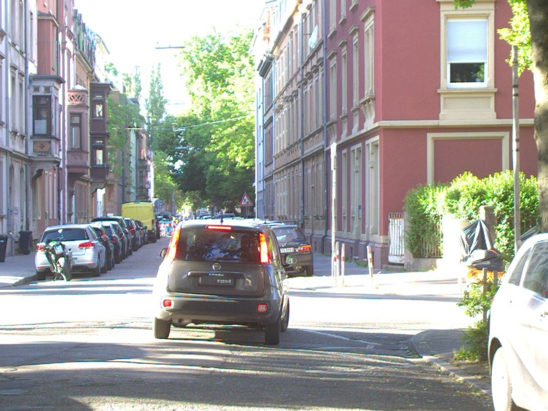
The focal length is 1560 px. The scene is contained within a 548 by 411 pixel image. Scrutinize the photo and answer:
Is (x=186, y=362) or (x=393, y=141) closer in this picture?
(x=186, y=362)

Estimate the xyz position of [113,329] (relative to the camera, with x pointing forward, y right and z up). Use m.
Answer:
(21.28, -2.20, -1.69)

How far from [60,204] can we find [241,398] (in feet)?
202

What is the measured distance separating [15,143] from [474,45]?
18917 millimetres

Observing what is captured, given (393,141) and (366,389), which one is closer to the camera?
(366,389)

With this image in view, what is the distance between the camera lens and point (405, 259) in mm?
42236

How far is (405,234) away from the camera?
42.4 metres

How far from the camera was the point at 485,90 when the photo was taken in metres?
42.2

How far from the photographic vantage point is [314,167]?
241ft

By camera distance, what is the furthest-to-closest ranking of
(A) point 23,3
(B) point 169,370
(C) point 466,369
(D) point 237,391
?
1. (A) point 23,3
2. (C) point 466,369
3. (B) point 169,370
4. (D) point 237,391

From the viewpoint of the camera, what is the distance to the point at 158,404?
1286 cm

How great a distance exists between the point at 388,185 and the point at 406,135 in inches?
120

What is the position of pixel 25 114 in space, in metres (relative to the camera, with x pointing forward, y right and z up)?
(59.46, -9.46, 3.46)

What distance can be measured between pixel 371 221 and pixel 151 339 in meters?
30.4

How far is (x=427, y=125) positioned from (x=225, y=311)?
79.6 ft

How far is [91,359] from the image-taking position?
655 inches

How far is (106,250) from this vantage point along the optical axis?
42308mm

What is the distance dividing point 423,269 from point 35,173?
84.3 ft

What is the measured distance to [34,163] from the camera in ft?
205

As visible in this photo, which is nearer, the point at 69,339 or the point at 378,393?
the point at 378,393

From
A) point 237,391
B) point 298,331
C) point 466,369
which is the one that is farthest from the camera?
point 298,331

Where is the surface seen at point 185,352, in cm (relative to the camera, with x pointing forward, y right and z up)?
(1758, -100, -165)

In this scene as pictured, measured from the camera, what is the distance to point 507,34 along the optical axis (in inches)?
1663
